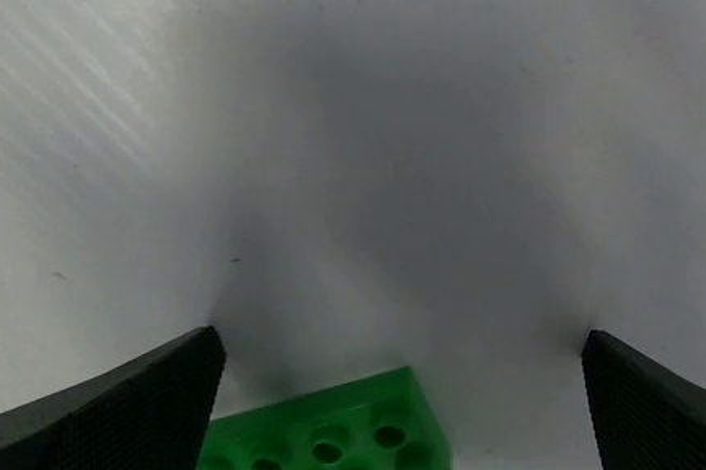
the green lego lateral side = Left
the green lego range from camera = 15.2 centimetres
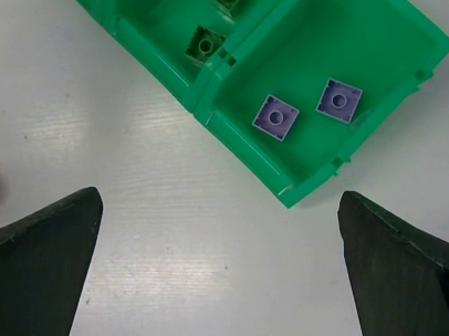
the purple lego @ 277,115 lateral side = Right
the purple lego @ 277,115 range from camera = 39.2 centimetres
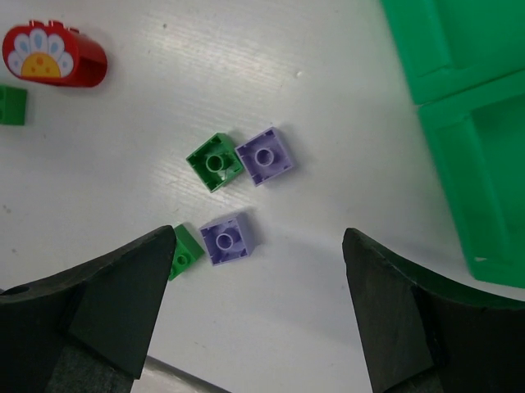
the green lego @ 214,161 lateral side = Left
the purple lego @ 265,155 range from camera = 23.5 centimetres
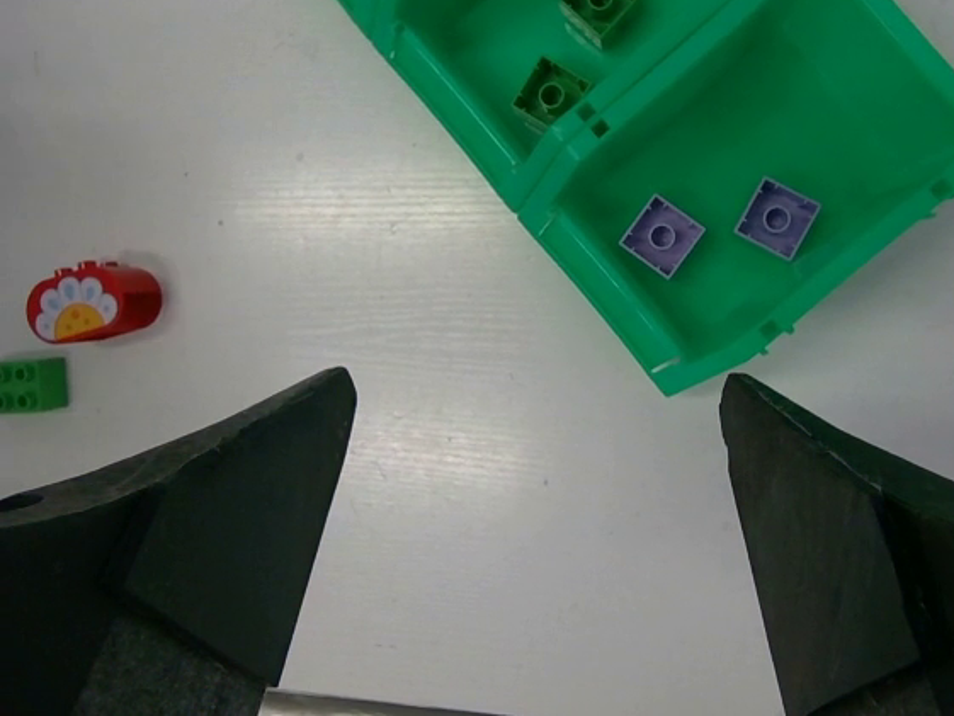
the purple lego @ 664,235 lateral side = Right
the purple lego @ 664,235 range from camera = 34.1 centimetres
